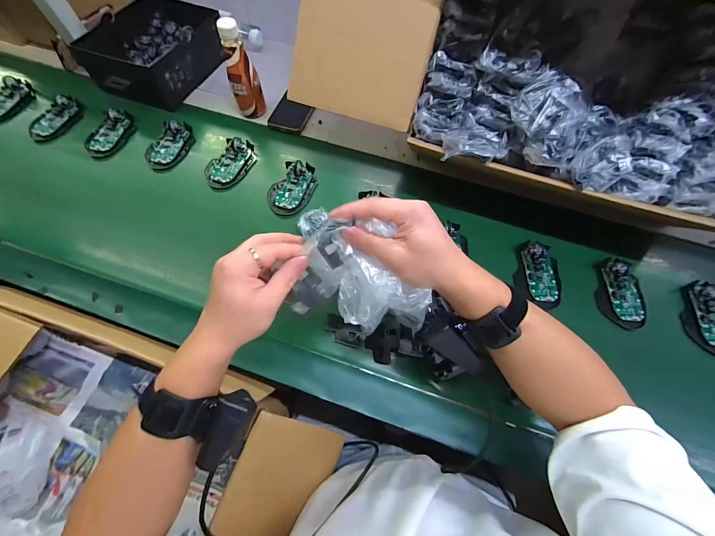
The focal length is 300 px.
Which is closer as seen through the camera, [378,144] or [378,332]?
[378,332]

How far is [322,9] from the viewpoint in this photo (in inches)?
14.87

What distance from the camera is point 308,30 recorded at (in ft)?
1.278

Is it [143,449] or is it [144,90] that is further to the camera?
[144,90]

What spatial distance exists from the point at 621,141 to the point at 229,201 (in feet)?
2.095

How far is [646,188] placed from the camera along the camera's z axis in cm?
42.8

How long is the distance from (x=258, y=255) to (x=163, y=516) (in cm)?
25.3

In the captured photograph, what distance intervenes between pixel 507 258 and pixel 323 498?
495 millimetres

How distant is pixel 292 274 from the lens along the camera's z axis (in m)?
0.312

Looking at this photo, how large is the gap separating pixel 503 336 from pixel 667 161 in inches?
14.78

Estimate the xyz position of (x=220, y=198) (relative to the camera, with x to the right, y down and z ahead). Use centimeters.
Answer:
(-27.7, -14.0, 61.0)

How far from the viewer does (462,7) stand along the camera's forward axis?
40.3cm

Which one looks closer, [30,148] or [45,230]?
[45,230]

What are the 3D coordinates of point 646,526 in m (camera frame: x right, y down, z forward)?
(0.202, 0.180, 0.211)

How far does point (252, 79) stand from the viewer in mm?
574

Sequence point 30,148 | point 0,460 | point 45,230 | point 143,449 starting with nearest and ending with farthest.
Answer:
point 143,449, point 0,460, point 45,230, point 30,148

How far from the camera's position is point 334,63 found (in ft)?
1.330

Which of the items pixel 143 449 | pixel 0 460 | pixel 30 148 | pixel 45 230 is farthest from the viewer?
pixel 30 148

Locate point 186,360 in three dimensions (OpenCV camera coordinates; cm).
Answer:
(-15.9, 8.6, 28.1)

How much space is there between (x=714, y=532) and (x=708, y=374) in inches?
14.26

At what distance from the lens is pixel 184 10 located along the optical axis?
0.717 meters

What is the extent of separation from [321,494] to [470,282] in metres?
0.361

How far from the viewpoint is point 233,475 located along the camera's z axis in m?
0.348
